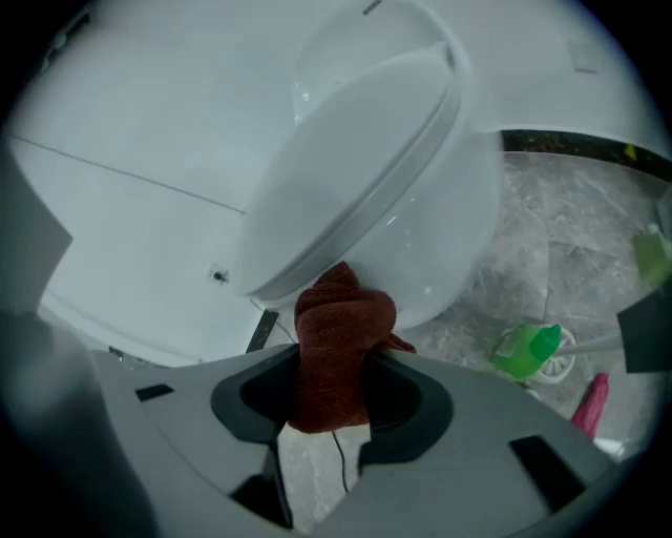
> How much distance lies between the spot at 470,357 and the spot at 301,400, point to point (millimeters)?
406
> Now determine: the spot at 334,386 or the spot at 285,130, which is farther from the camera?
spot at 285,130
> distance from camera to the spot at 432,342 (millimeters)?
348
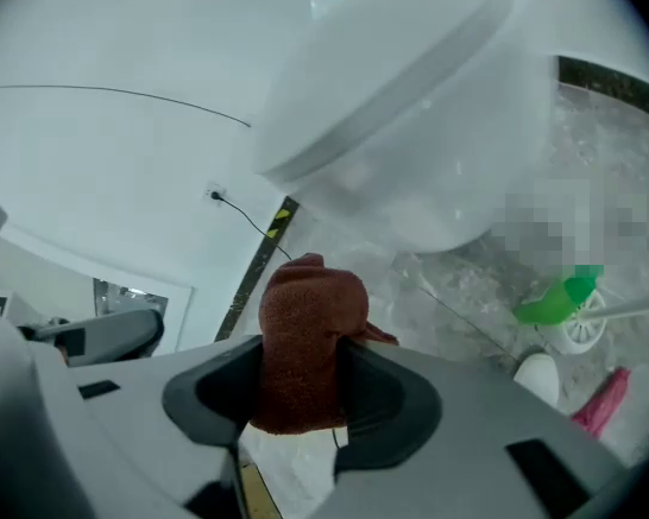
> How much distance lies between the dark red cloth at 306,340 and the spot at 427,346, point to point (millimeters)?
409
> Now determine: the dark red cloth at 306,340 or the spot at 207,124, which is farther from the camera?
spot at 207,124
> distance from camera to the spot at 322,191 (millimeters)?
171
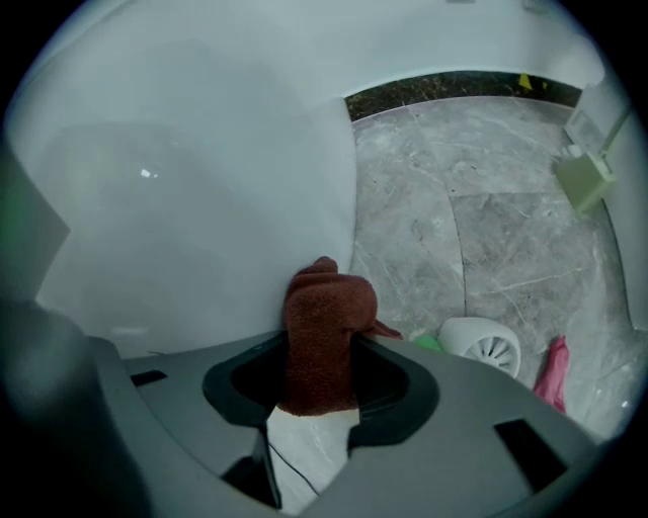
> How much distance lies between the spot at 313,329 and the brown-red cloth at 324,330, point to point (millimeters)?
6
> Now determine: the spot at 313,329 or the spot at 396,271, which is farther from the camera?
spot at 396,271
> distance from camera to the brown-red cloth at 324,330 (millimeters)?
81
